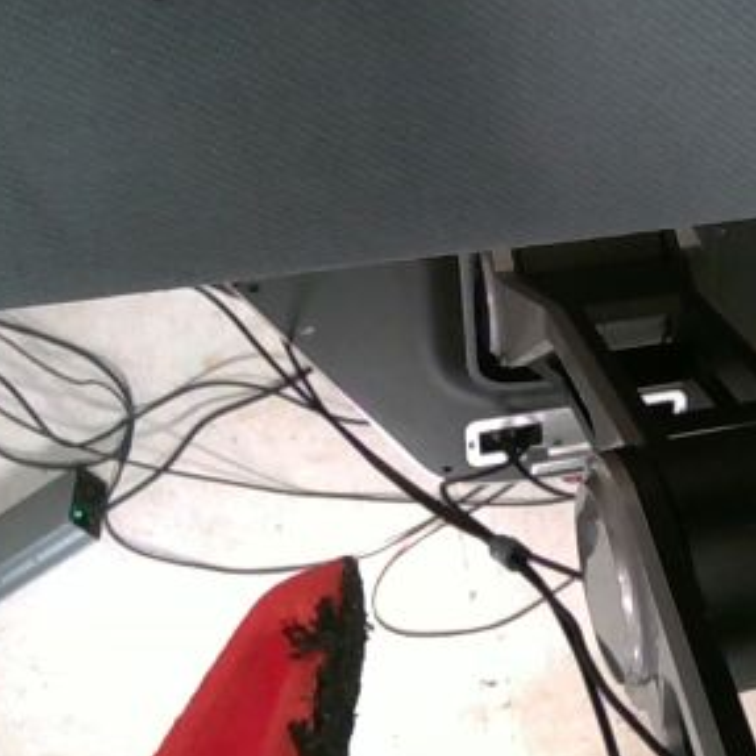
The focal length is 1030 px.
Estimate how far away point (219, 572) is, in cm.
148.3
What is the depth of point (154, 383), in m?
1.259
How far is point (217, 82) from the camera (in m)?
0.126
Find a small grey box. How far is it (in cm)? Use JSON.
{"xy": [25, 546], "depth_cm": 130.9}
